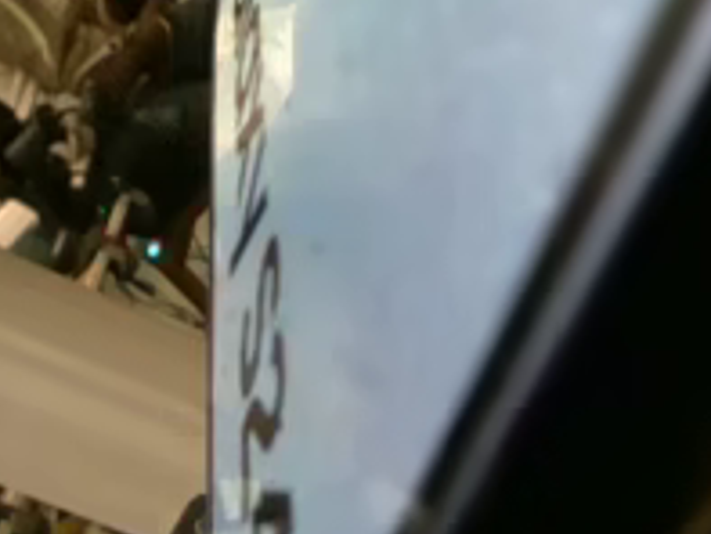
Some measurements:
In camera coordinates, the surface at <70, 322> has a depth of 34cm.
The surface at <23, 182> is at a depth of 195cm.
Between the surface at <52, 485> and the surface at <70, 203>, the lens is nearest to the surface at <52, 485>.
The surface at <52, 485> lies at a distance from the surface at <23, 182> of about 168cm.
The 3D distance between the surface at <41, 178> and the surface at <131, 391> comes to 170cm.
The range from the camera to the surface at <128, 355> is 35cm.
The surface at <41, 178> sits 196cm from the camera.
